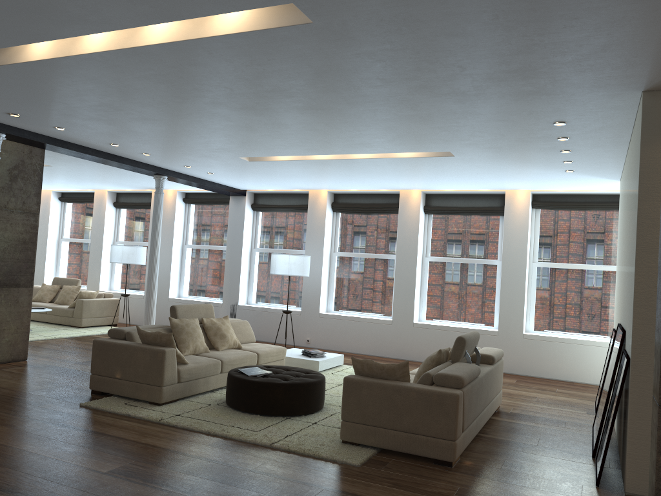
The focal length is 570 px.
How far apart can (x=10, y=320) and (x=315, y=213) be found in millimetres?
5481

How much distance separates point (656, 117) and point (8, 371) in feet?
24.3

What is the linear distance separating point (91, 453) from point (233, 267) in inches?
295

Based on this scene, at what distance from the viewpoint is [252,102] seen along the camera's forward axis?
17.4 feet

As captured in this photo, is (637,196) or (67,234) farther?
(67,234)

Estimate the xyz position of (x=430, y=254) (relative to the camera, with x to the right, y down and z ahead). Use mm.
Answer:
(1813, 123, 10405)

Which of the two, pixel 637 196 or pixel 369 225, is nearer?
pixel 637 196

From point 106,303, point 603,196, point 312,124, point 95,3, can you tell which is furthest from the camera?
point 106,303

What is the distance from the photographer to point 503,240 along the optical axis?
31.2ft

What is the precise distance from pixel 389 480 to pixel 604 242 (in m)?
6.67

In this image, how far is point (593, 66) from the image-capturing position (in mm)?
3906

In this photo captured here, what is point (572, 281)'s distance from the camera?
9.35 m

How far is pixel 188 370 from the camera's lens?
6.10 metres

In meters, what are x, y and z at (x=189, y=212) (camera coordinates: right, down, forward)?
(-3.14, -0.80, 12.74)

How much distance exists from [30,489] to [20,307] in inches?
186

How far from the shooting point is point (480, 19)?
10.9 ft

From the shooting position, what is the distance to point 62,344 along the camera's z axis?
9.36m

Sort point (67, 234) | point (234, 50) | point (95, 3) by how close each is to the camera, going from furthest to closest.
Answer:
point (67, 234), point (234, 50), point (95, 3)

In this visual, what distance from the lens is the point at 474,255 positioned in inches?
396

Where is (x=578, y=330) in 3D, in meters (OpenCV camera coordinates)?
(4.01, 1.34, 9.27)

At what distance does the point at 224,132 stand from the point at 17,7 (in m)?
3.13

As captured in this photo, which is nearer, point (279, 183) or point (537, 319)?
point (537, 319)

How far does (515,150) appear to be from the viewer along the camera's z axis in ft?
21.5
